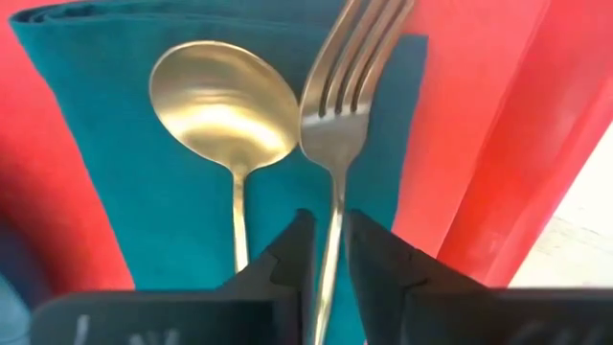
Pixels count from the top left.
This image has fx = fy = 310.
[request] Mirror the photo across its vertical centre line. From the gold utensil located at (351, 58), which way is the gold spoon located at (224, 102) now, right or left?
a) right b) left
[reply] a)
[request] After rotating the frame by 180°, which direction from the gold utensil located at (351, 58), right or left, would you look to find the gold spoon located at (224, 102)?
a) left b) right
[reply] b)
